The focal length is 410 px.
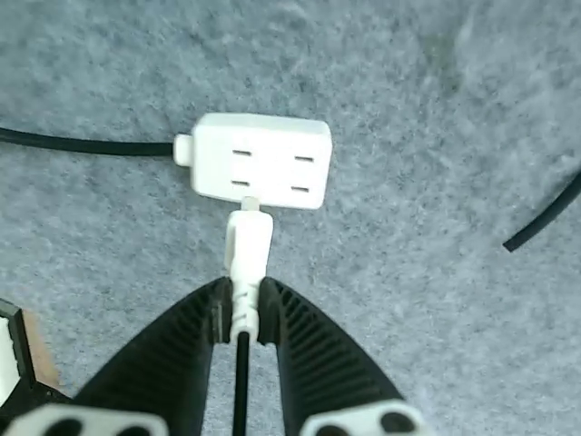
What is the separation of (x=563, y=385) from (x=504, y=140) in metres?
0.166

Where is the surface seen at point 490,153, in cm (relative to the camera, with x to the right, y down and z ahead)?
(8.6, -2.5, 17.2)

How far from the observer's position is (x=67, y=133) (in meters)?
0.178

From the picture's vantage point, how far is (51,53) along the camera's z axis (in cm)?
16.4

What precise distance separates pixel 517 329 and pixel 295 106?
6.53 inches

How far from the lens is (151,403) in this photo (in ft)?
0.260

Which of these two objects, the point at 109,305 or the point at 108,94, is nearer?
the point at 108,94

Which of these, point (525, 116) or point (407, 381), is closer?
point (525, 116)

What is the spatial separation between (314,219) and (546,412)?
20.1 centimetres

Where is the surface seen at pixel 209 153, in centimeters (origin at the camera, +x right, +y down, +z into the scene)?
(-2.9, -2.3, 16.0)

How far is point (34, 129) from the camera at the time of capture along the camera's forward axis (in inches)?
6.99

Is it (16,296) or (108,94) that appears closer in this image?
(108,94)

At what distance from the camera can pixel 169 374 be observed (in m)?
0.087

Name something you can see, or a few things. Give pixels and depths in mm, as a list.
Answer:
- white outlet socket (259, 167): 162 mm
- white two-prong plug (248, 241): 133 mm

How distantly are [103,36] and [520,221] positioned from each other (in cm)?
19.3

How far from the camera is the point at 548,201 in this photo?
0.181 metres

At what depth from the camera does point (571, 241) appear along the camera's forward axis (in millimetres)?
192

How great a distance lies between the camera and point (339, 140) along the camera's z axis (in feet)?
0.571
